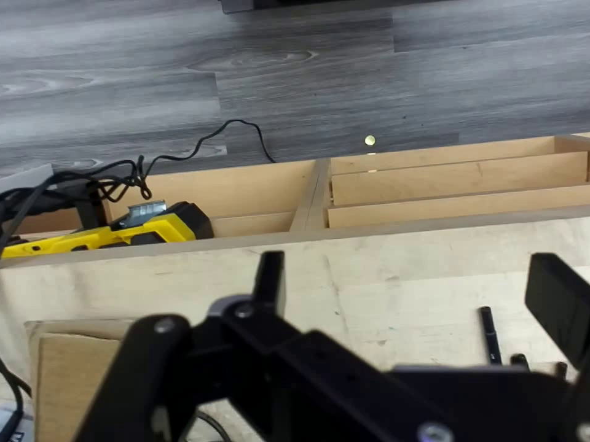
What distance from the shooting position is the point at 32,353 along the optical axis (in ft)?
1.322

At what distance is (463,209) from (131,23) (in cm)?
108.4

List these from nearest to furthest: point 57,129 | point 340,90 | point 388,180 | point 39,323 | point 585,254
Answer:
1. point 585,254
2. point 39,323
3. point 388,180
4. point 340,90
5. point 57,129

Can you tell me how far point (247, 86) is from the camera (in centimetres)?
130.7

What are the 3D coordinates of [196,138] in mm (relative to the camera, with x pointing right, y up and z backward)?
(-290, 245, -1359)

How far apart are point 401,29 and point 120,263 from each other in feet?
3.579

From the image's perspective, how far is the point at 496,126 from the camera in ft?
4.148

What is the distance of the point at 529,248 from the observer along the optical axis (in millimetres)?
378

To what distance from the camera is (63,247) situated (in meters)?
0.581

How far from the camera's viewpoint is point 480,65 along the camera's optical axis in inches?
48.48

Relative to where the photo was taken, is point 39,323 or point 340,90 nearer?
point 39,323

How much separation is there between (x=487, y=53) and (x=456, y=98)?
14.2cm

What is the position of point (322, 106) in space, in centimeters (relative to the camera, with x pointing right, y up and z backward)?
(8.2, 33.1, -129.8)

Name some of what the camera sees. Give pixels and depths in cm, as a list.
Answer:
- black pen [489, 334]: 39.2 cm

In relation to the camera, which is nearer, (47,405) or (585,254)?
(585,254)

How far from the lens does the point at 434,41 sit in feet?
4.030

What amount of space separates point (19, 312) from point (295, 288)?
0.260 m

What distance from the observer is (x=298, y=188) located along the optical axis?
1.215 meters
